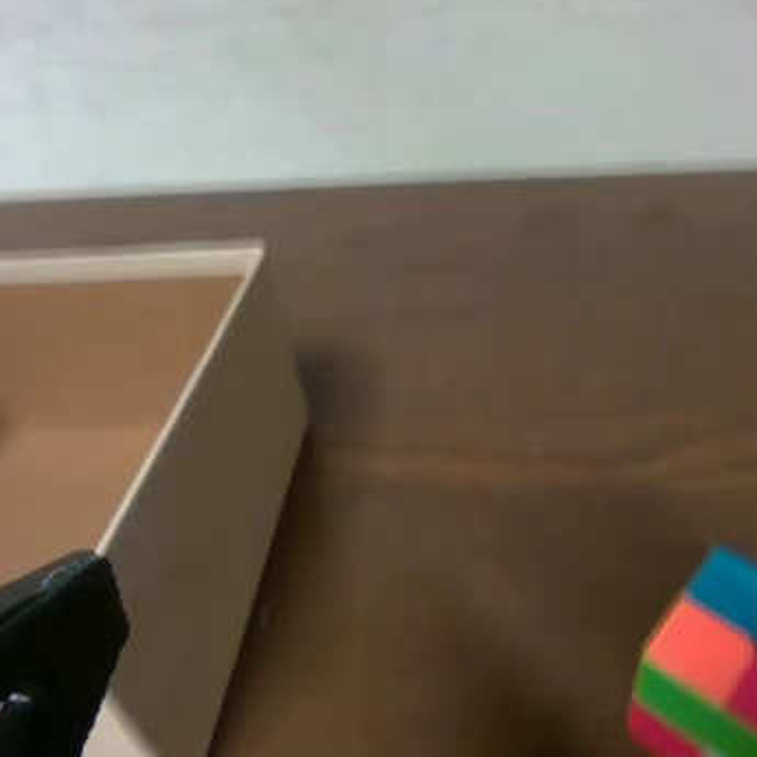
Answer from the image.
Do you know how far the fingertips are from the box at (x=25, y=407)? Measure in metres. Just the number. 0.350
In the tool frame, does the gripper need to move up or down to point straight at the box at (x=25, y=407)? down
